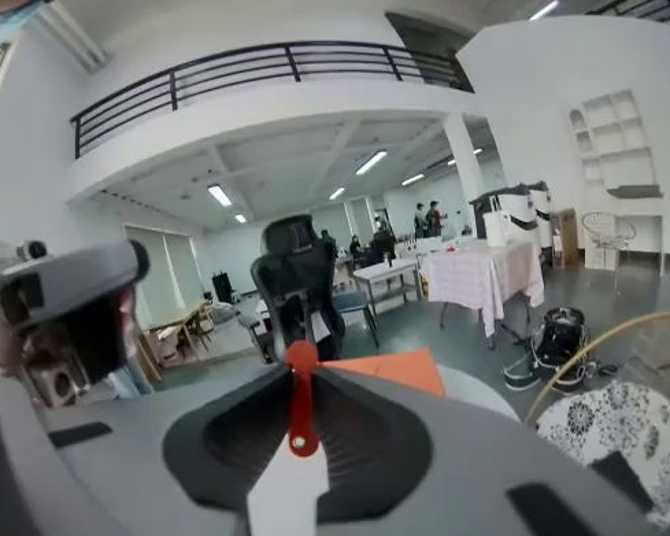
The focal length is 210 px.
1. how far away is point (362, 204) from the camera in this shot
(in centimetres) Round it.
512 cm
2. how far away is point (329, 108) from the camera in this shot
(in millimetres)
1983 mm
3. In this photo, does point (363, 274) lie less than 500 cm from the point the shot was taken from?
yes
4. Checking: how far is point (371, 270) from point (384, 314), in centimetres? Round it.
55 cm
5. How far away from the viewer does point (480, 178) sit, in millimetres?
2576 mm
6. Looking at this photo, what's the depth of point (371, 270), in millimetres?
2518 mm
